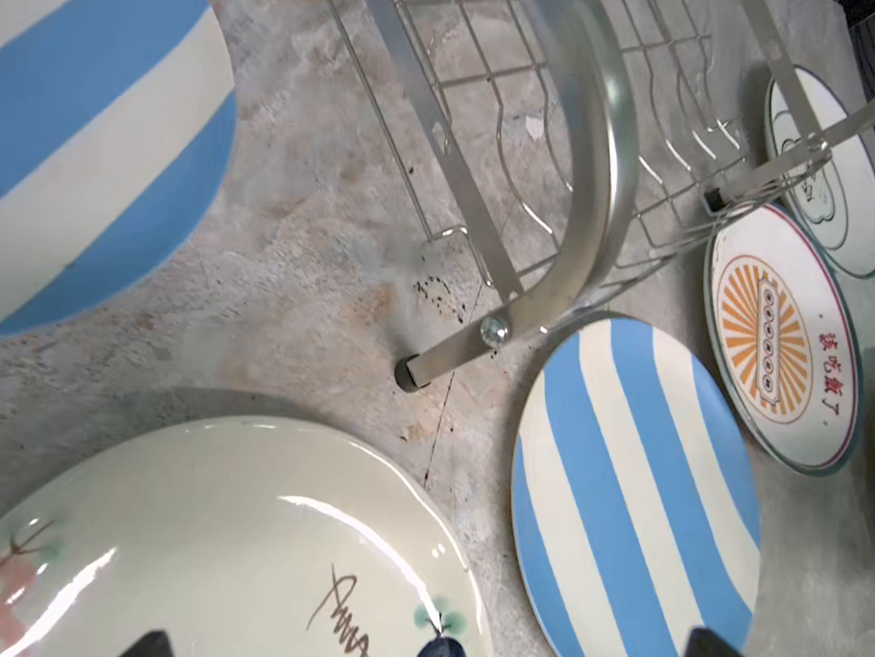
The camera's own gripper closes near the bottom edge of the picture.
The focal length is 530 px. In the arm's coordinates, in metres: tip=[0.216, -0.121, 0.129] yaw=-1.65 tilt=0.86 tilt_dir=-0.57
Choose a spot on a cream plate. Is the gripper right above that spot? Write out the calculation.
Cream plate: at (218, 558)
Going straight down, the gripper lands at: (268, 577)
Offset right in the picture ≈ -0.019 m
Offset up in the picture ≈ 0.008 m
Picture right, in the arm's axes = (cos(yaw), sin(yaw)) = (cos(-1.65), sin(-1.65)) = (-0.079, -0.997)
Picture up, in the arm's axes = (-sin(yaw), cos(yaw)) = (0.997, -0.079)
Move = offset right × picture right + offset up × picture up = -0.019 × (-0.079, -0.997) + 0.008 × (0.997, -0.079) = (0.009, 0.018) m
Goal = tip + move = (0.216, -0.121) + (0.009, 0.018) = (0.225, -0.103) m
Distance to move = √(0.009² + 0.018²) = 0.02012 m
Lined up (within 0.02 m)? 0.02012 ≥ 0.02, so no
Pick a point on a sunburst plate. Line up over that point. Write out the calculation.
Sunburst plate: at (778, 340)
Going straight down, the gripper lands at: (268, 577)
Offset right in the picture ≈ 0.395 m
Offset up in the picture ≈ 0.140 m
Picture right, in the arm's axes = (cos(yaw), sin(yaw)) = (cos(-1.65), sin(-1.65)) = (-0.079, -0.997)
Picture up, in the arm's axes = (-sin(yaw), cos(yaw)) = (0.997, -0.079)
Move = offset right × picture right + offset up × picture up = 0.395 × (-0.079, -0.997) + 0.140 × (0.997, -0.079) = (0.108, -0.405) m
Goal = tip + move = (0.216, -0.121) + (0.108, -0.405) = (0.324, -0.526) m
Distance to move = √(0.108² + (-0.405)²) = 0.419 m
Lined up before the move (within 0.02 m)? 0.419 ≥ 0.02, so no
